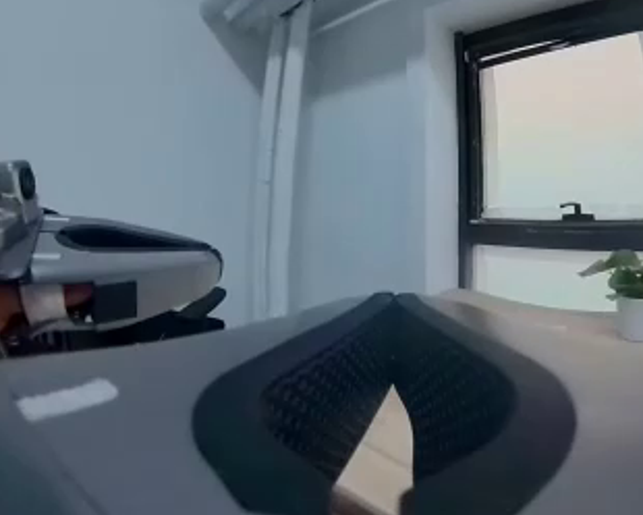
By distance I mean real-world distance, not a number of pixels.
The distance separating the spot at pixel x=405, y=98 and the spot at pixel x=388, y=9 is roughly forty-five centimetres.
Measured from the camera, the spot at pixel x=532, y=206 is one hundred two centimetres away.
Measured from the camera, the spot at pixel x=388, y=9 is one hundred two centimetres away.
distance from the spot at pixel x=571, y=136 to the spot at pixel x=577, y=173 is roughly fourteen centimetres
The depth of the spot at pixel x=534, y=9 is seventy-three centimetres.
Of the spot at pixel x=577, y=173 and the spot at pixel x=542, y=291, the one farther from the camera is the spot at pixel x=542, y=291.
